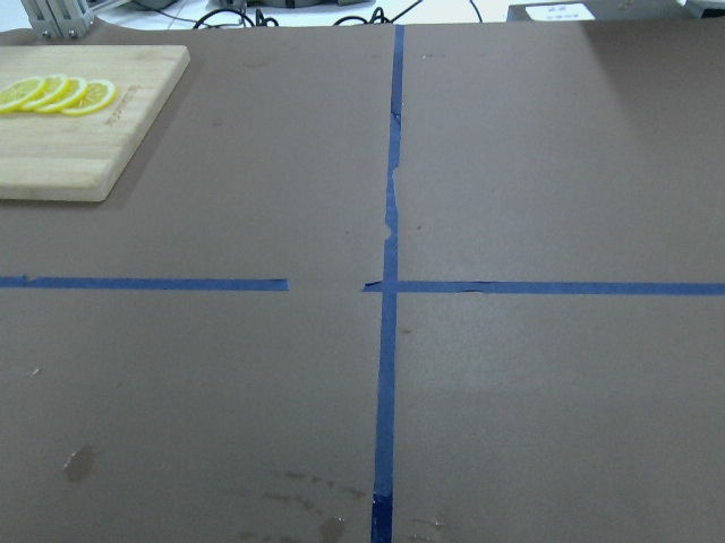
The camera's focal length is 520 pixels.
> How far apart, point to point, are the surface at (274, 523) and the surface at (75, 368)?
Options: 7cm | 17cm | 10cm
17cm
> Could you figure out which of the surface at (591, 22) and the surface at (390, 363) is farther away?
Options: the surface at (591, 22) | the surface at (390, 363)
the surface at (591, 22)
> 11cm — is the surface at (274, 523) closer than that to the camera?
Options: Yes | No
No
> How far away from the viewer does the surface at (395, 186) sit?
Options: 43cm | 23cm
43cm
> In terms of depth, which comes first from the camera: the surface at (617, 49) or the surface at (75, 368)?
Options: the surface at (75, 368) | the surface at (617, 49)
the surface at (75, 368)
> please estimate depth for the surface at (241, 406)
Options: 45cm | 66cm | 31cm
31cm
